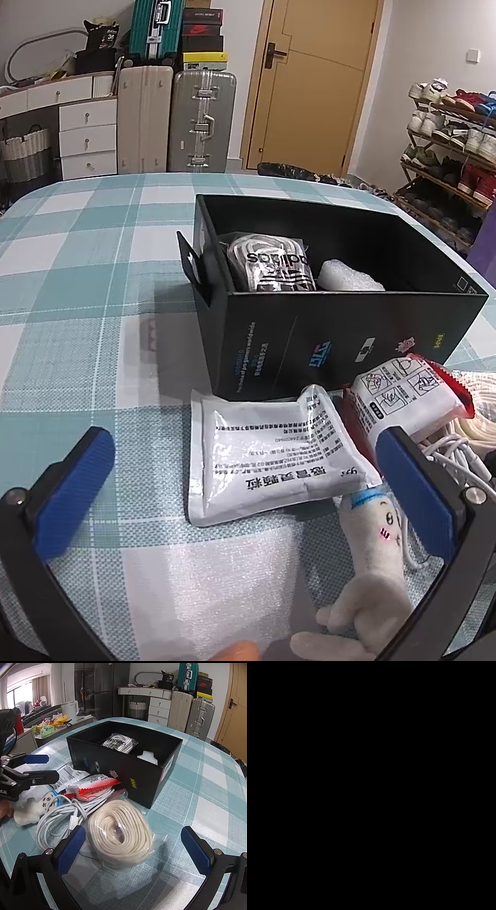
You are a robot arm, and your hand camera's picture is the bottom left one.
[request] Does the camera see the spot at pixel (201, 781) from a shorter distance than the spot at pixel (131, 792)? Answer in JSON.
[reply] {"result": false}
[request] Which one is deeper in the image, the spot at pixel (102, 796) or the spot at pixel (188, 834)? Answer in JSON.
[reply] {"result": "spot at pixel (102, 796)"}
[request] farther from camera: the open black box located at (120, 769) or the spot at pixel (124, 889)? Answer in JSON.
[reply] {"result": "open black box located at (120, 769)"}
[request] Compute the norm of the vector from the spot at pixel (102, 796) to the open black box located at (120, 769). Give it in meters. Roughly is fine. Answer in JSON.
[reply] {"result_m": 0.04}
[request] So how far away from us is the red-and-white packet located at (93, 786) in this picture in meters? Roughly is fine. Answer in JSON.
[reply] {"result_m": 0.13}
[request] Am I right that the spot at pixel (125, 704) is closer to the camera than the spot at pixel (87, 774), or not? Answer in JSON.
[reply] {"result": false}
